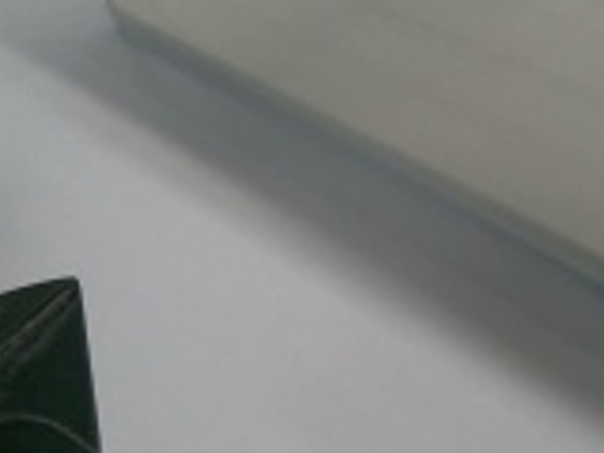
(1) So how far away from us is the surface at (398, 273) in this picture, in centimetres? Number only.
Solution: 28.4
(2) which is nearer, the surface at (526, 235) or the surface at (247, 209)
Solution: surface at (526, 235)
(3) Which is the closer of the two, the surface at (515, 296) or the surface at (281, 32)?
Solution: surface at (515, 296)
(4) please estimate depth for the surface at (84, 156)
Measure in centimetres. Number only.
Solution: 35.8
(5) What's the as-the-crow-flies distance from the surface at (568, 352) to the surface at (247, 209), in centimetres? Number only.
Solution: 13.3
